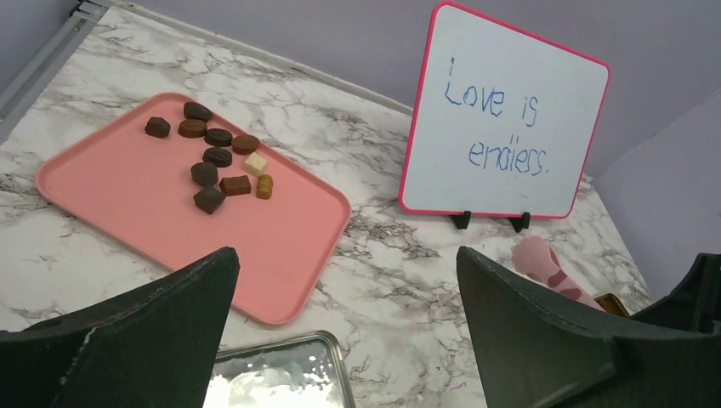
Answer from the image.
Input: Compute the depth of the surface at 391,53 in camera coordinates. A rough figure will do.
Output: around 27 in
Input: Could you tell me how far apart the surface at 113,103 and the surface at 412,187 really are? A rough figure will do.
Output: around 16 in
Input: The surface at 70,76 — depth? A rough figure will do.
Output: around 18 in
Input: Less than 40 in from the camera: is that where the surface at 124,155 is? Answer yes or no.
Output: yes
Input: What is the direct line distance between the surface at 86,19 and the surface at 70,76? A rough figure will do.
Output: around 6 in
Input: Can you tell how far the surface at 525,28 is from the camera? A rough figure will do.
Output: around 26 in
Input: The surface at 86,19: less than 30 in from camera? Answer yes or no.
Output: yes
Input: distance the surface at 124,155 and the surface at 391,53
A rough figure will do.
Output: around 19 in
